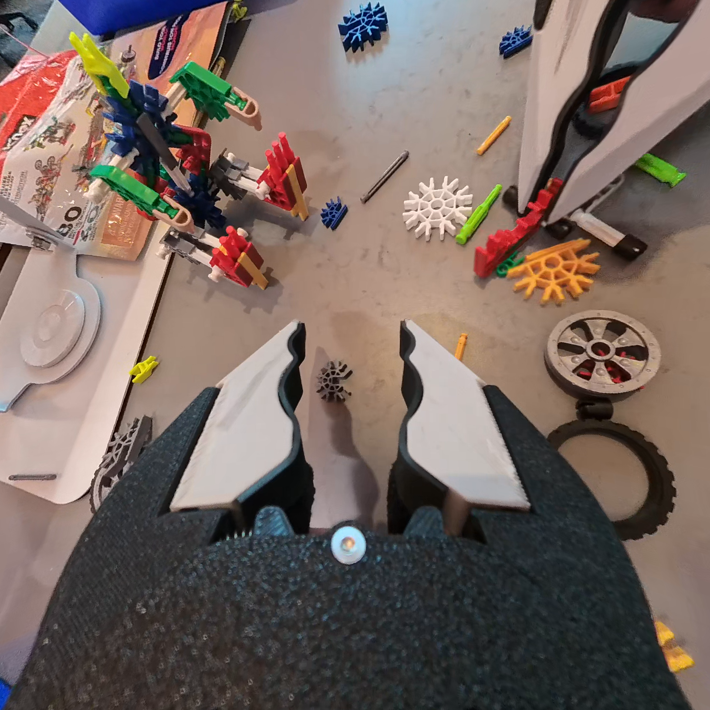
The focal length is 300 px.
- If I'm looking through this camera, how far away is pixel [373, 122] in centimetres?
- About 20 cm.
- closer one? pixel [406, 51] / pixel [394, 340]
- Pixel [394, 340].
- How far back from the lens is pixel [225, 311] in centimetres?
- About 20 cm.
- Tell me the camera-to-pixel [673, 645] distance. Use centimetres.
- About 11 cm.
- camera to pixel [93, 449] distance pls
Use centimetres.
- About 20 cm.
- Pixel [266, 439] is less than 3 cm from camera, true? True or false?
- False.
